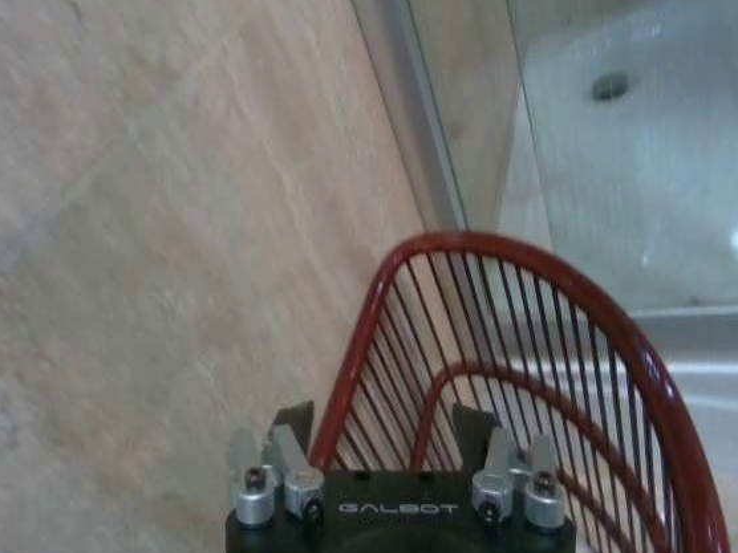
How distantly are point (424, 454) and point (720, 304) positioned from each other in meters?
0.316

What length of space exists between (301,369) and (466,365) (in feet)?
0.648

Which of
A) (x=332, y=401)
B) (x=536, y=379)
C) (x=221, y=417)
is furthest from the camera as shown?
(x=536, y=379)

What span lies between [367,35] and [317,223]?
0.490ft

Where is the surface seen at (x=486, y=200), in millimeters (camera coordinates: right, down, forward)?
(122, -59, 452)

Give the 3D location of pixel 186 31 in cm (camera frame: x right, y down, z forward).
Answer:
(-9.6, -9.7, 22.6)

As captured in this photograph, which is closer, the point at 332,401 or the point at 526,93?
the point at 332,401

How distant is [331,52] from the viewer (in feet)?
1.113

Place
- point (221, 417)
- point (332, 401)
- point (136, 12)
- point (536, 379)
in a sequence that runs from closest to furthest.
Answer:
point (136, 12)
point (221, 417)
point (332, 401)
point (536, 379)

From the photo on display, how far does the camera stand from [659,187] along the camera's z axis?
0.397m

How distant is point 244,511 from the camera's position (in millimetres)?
118

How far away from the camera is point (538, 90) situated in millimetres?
388

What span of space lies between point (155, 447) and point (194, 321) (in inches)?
1.96

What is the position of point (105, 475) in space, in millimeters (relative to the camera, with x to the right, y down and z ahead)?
(-114, 65, 184)

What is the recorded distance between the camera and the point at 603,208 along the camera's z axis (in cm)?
42.5

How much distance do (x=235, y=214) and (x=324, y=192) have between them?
90 millimetres

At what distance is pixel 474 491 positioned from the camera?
4.88 inches

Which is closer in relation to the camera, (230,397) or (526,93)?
(230,397)

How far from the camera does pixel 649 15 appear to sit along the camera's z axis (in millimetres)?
334

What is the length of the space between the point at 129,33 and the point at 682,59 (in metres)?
0.388

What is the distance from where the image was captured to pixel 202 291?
0.230 meters

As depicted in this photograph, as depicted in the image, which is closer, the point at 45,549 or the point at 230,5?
the point at 45,549

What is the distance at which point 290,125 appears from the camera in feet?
0.972
